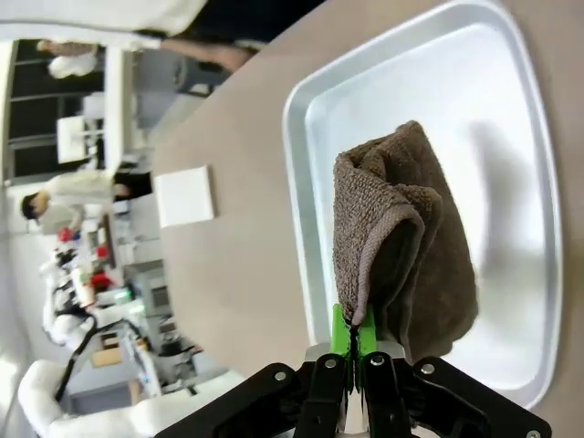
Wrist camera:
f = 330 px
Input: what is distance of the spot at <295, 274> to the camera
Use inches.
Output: Roughly 18.4 in
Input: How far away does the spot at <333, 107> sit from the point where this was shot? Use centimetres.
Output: Roughly 36.5 cm
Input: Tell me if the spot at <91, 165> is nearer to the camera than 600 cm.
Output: Yes
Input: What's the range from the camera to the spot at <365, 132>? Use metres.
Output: Roughly 0.334 m
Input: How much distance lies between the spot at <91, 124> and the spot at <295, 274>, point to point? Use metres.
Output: Roughly 5.093 m
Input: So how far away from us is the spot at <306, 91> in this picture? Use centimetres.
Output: Roughly 37.8 cm
